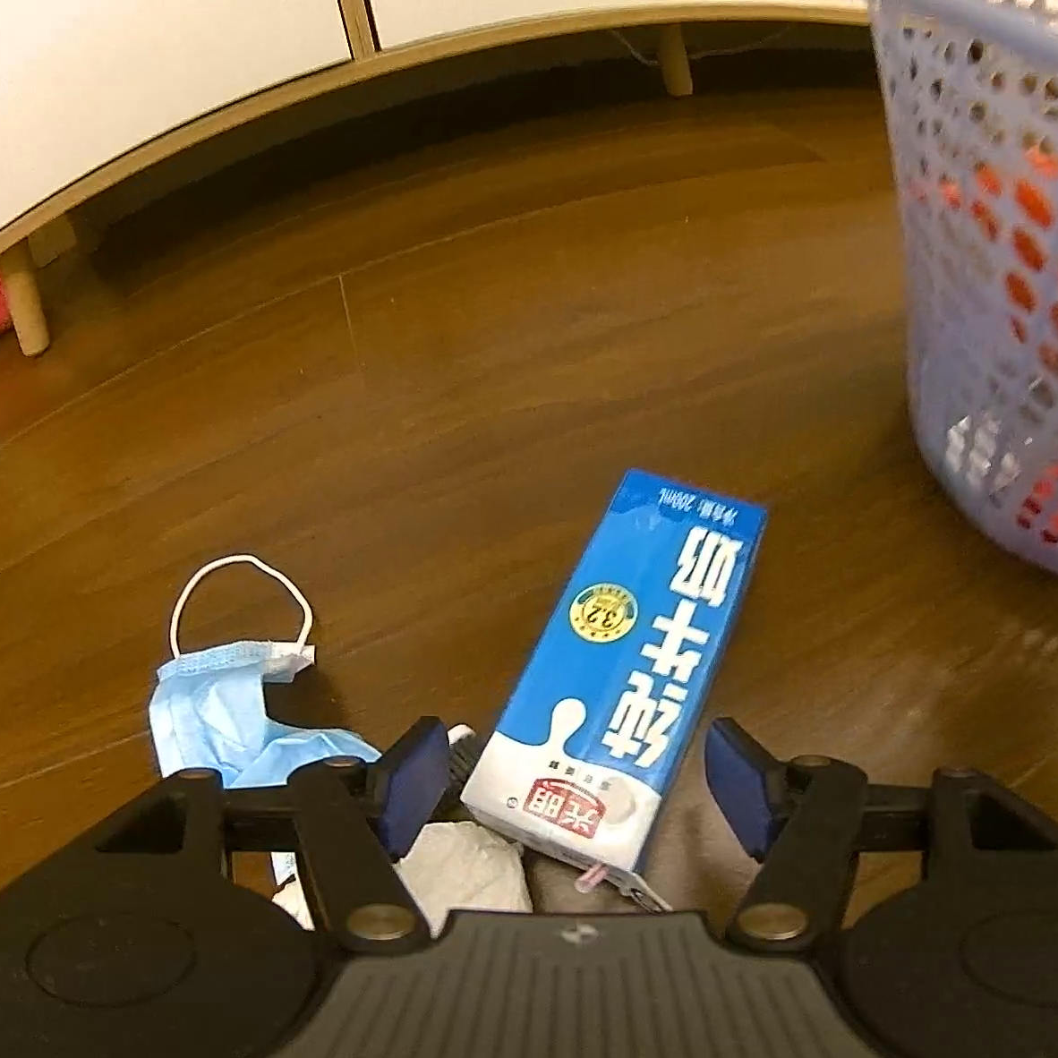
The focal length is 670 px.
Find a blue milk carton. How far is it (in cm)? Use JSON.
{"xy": [577, 765], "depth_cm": 15.4}
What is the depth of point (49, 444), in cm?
34.0
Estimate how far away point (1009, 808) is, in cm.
7.5
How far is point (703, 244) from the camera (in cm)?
37.0
